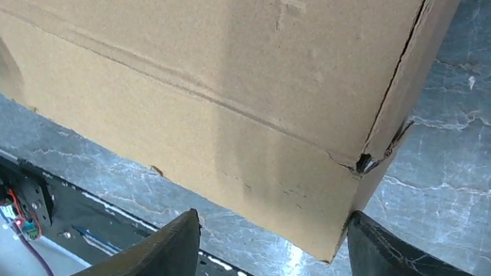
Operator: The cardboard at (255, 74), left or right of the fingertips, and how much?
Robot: Left: 5mm
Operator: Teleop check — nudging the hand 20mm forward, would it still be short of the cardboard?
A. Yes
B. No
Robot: A. Yes
